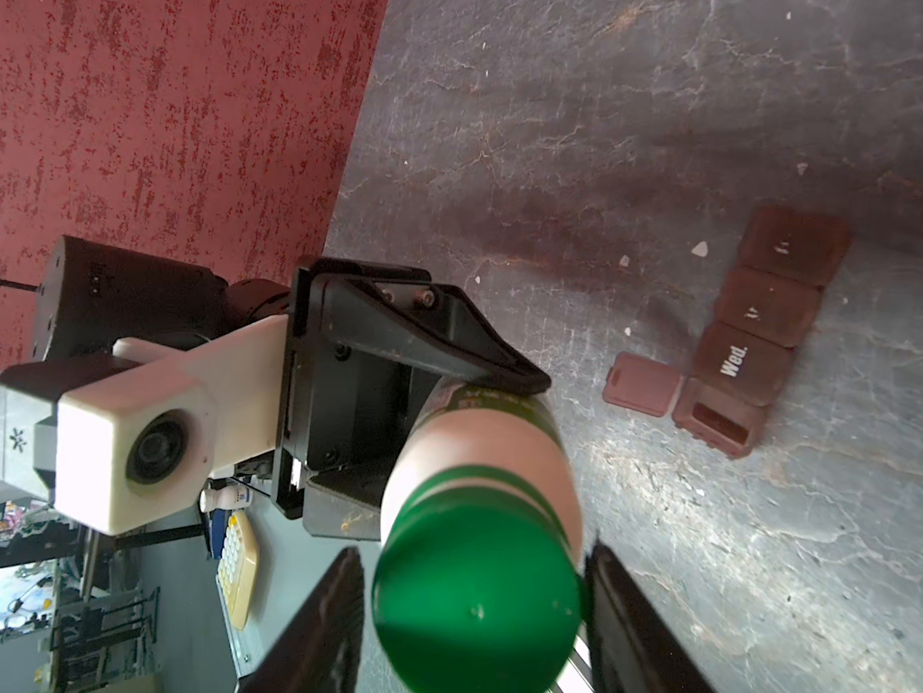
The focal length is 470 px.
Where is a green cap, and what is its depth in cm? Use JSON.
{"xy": [476, 583], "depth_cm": 8.2}
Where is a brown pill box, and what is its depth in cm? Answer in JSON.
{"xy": [765, 304], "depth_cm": 22.3}
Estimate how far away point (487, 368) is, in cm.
14.7
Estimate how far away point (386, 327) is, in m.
0.160
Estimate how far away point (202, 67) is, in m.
0.567
